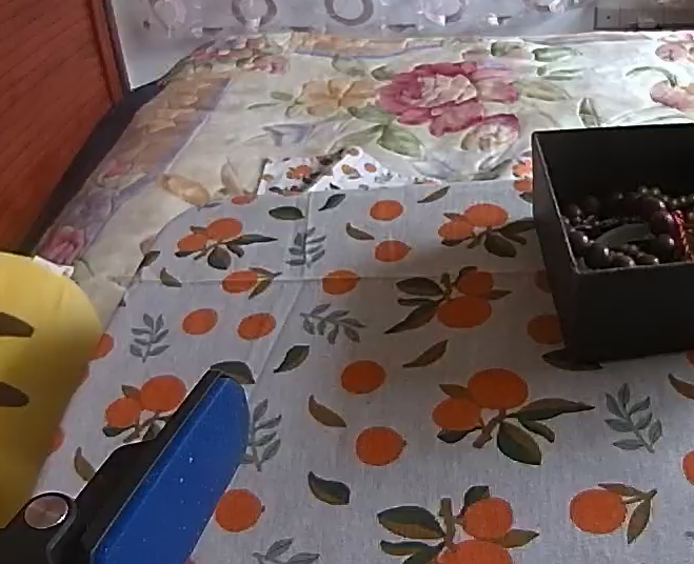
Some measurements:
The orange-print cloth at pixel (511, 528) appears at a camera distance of 23cm.
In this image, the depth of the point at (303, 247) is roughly 39cm.
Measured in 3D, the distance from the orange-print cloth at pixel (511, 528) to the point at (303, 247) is 22cm.
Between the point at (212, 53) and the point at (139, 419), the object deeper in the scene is the point at (212, 53).
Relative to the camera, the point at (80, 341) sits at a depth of 54cm.
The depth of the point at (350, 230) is 40cm.
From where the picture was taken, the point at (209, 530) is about 25cm away.
